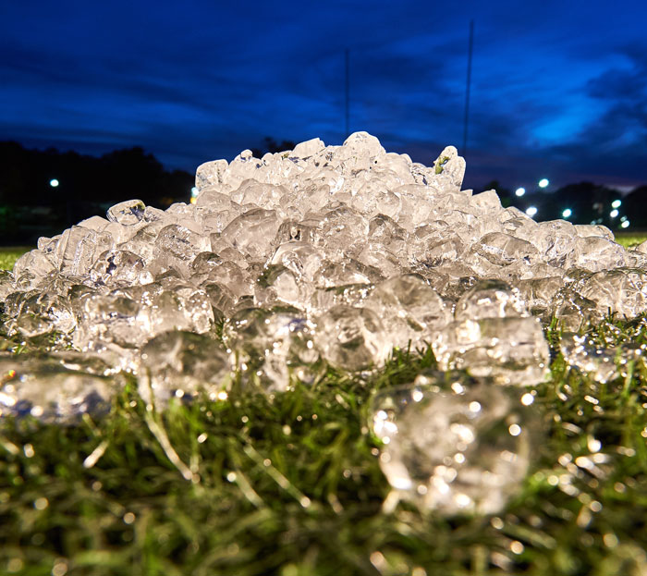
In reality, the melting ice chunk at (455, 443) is 3.0 centimeters wide.
